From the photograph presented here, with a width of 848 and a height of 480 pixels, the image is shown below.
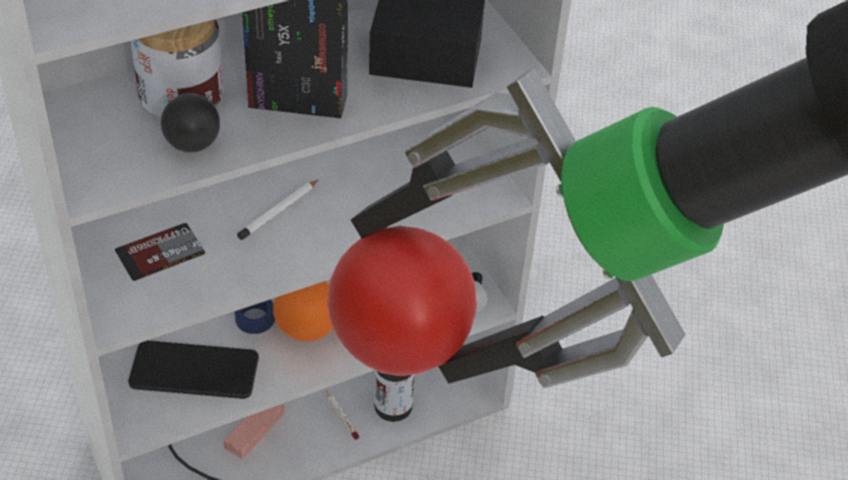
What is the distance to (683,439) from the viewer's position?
1833 mm

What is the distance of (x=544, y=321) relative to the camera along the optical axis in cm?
52.9

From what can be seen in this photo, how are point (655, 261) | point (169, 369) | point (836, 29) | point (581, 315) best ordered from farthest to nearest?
point (169, 369), point (581, 315), point (655, 261), point (836, 29)

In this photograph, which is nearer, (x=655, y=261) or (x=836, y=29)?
(x=836, y=29)

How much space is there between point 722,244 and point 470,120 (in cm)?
165.1

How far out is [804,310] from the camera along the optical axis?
200.1 cm

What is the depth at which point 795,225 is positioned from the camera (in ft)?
6.958

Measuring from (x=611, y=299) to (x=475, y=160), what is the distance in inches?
2.91

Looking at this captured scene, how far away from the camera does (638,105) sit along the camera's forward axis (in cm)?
229.9

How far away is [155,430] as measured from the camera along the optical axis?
5.120 feet

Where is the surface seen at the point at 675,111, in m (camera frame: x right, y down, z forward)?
(0.425, -0.217, 2.293)

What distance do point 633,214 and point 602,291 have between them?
5.7cm

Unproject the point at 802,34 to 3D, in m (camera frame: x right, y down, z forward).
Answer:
(0.684, -0.371, 2.453)

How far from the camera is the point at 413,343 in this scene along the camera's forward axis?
20.76 inches

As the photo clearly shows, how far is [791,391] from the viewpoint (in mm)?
1897

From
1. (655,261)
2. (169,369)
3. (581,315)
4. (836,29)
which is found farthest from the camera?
(169,369)

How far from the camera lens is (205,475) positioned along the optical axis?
174.3 cm

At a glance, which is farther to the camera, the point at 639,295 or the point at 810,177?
the point at 639,295

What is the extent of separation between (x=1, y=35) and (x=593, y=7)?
1471 millimetres

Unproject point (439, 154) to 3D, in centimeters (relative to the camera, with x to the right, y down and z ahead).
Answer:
(0.6, -3.2, 51.0)

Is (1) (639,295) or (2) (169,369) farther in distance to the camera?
(2) (169,369)

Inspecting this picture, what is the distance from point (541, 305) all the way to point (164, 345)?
0.598 meters
